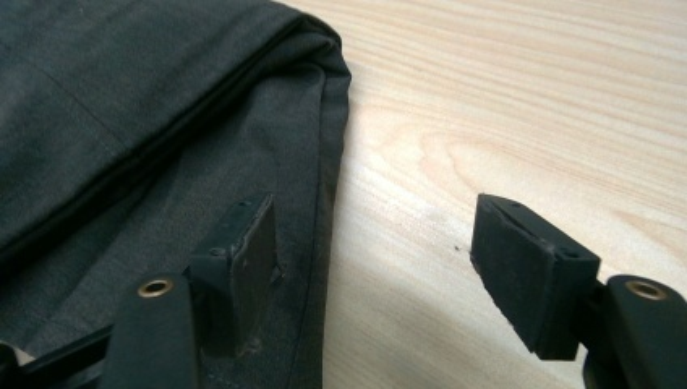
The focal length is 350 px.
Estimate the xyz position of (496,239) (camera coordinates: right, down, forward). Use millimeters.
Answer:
(38, 11, 86)

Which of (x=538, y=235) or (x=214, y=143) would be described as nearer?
(x=538, y=235)

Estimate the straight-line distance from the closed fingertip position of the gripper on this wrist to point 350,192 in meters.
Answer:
0.040

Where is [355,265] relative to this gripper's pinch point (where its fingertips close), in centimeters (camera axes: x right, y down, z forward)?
(-0.4, 2.0, 2.2)

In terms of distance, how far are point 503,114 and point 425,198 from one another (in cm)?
6.0

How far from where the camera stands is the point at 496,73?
0.588 feet

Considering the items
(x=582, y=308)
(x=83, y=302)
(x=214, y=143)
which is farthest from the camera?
(x=214, y=143)

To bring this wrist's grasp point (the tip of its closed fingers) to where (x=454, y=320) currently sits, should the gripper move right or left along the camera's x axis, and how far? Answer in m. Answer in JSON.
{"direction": "right", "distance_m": 0.029}

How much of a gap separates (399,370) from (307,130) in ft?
0.329

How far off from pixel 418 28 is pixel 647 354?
197 millimetres

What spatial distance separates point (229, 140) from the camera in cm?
15.7

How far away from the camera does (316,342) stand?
4.32 inches

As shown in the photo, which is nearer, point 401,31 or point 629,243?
point 629,243

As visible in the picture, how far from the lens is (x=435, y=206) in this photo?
143 millimetres

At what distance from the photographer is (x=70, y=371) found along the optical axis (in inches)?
2.33

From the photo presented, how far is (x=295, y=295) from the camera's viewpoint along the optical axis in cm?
10.7

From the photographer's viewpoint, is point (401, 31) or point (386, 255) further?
point (401, 31)

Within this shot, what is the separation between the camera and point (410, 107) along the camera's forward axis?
17.3 cm

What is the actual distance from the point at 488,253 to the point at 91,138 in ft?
0.476

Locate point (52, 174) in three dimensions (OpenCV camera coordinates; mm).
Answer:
(-107, -7, 128)

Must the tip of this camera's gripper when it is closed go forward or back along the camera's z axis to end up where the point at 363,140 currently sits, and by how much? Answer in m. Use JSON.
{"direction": "forward", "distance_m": 0.053}

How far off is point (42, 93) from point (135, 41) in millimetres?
41

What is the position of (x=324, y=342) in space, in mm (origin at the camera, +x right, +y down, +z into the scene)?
(-6, 51, 121)

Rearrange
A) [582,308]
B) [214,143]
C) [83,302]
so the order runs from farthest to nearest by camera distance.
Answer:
1. [214,143]
2. [83,302]
3. [582,308]

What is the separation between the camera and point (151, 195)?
15.0 cm

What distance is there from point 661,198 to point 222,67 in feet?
0.598

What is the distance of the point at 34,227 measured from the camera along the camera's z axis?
0.403ft
